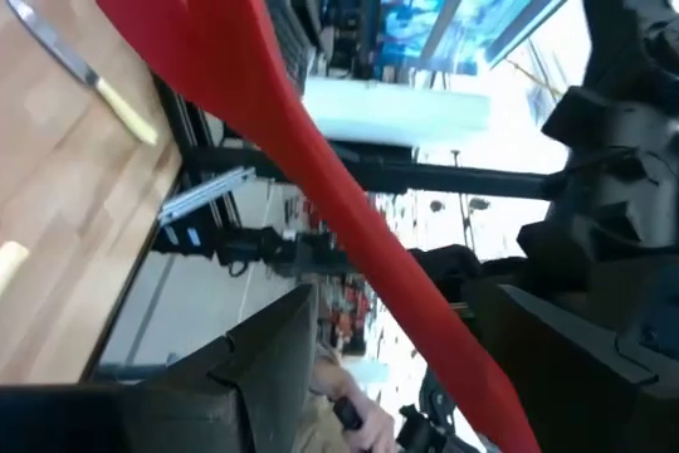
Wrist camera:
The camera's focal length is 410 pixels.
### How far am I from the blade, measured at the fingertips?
Roughly 38.8 cm.

